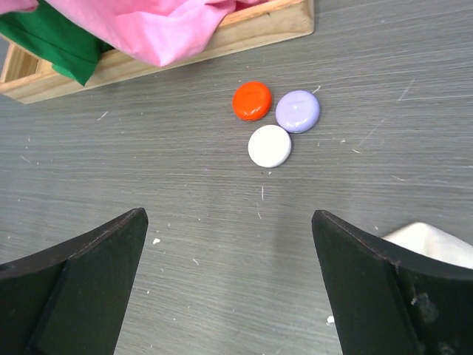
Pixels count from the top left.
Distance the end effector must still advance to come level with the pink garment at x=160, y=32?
about 27.6 cm
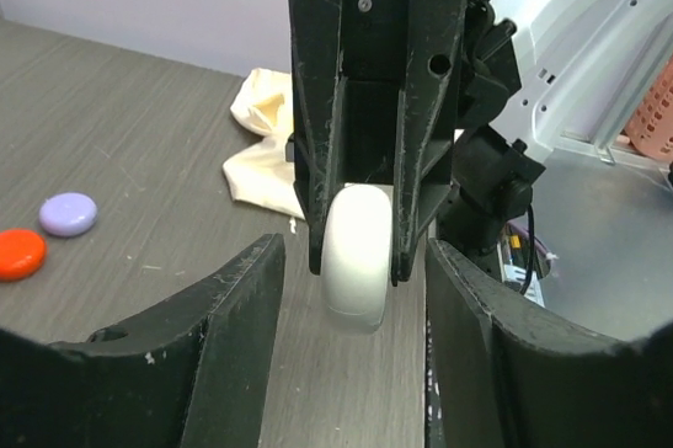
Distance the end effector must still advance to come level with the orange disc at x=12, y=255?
about 13.2 cm
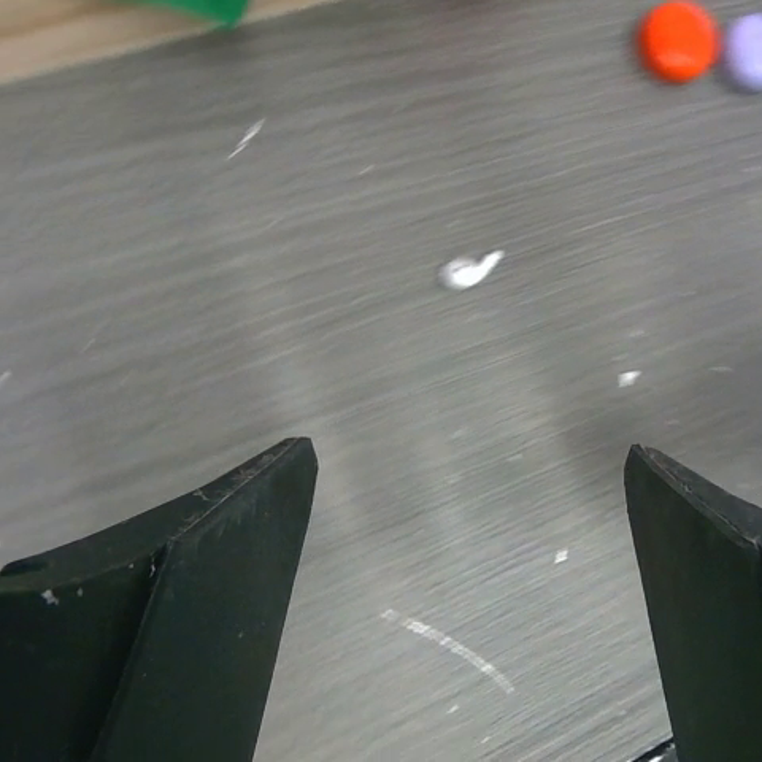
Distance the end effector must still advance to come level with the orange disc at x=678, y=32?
about 32.2 cm
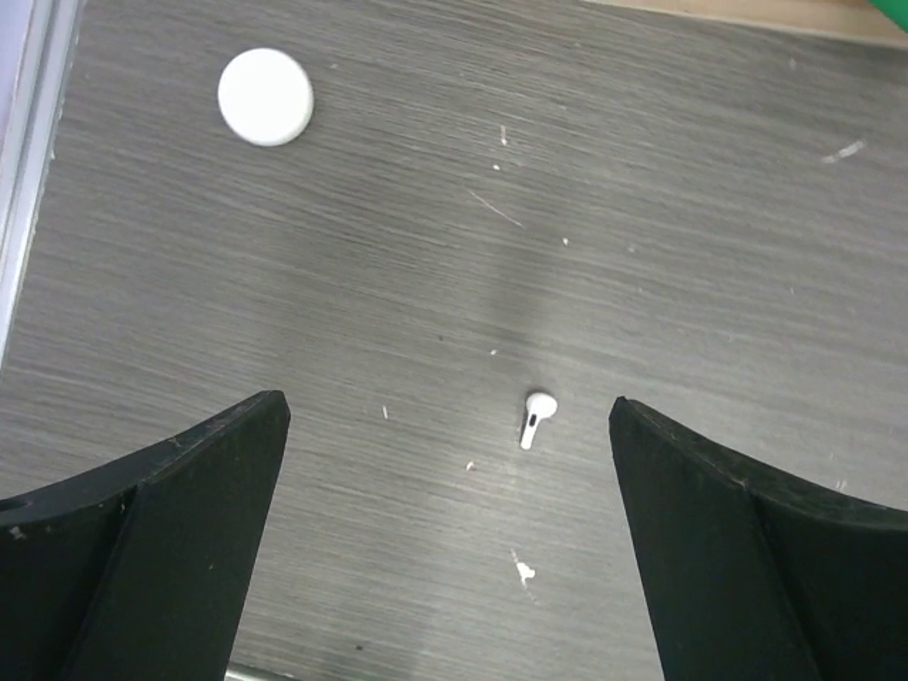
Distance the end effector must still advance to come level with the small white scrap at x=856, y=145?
about 19.4 cm
